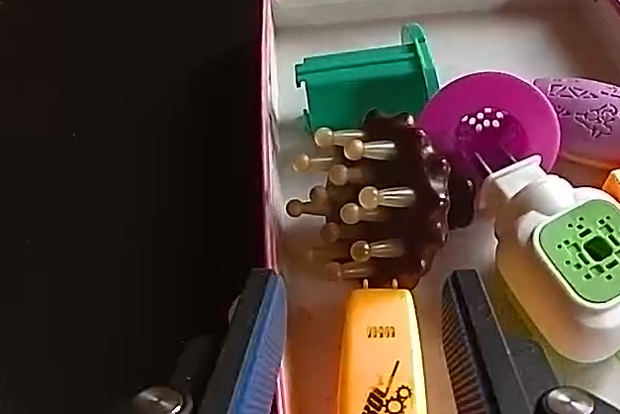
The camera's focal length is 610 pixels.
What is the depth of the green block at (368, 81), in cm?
25.8
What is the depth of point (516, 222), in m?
0.199
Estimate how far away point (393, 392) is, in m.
0.166
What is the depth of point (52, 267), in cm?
23.2
